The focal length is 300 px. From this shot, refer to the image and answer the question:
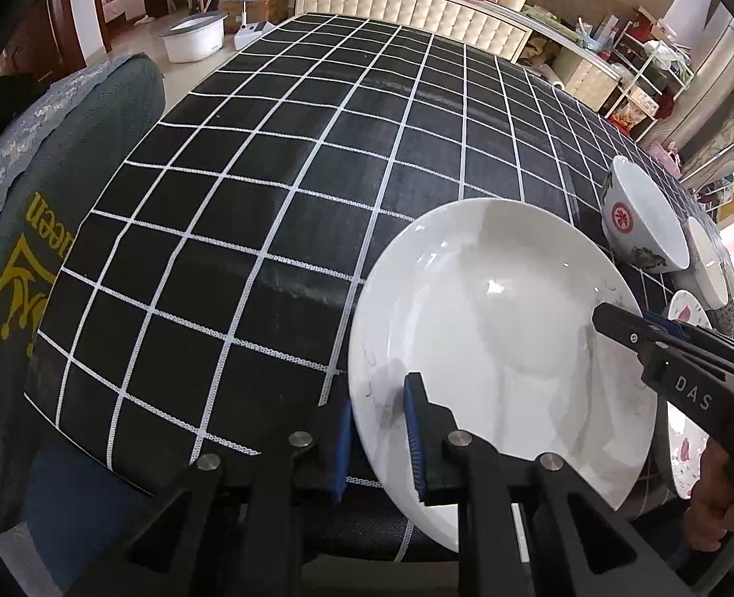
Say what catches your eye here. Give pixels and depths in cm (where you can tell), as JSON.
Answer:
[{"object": "covered chair", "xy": [53, 217]}, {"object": "plain white plate", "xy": [498, 345], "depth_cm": 14.9}, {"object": "black checked table", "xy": [300, 192], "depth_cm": 16.8}]

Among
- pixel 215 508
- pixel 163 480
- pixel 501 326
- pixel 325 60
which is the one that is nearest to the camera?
pixel 215 508

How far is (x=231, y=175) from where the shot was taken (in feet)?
0.55

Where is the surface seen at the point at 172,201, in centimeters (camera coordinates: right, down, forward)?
(-12.2, -6.0, 15.4)

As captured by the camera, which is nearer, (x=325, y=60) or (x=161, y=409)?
(x=161, y=409)

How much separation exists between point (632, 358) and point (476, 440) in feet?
0.50

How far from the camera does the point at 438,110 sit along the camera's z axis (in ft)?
0.74

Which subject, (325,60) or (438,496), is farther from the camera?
(325,60)

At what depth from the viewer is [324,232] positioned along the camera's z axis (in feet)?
0.52

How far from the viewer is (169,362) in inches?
4.77

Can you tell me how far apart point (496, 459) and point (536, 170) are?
0.796 ft

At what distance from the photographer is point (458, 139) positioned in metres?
0.21

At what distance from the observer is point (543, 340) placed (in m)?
0.15

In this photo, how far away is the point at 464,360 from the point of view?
141mm

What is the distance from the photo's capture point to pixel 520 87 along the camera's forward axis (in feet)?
0.96

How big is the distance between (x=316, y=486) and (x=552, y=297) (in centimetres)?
17.0

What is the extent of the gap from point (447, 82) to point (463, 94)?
0.02m

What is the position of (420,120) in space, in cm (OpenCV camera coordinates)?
(4.2, -14.5, 21.3)
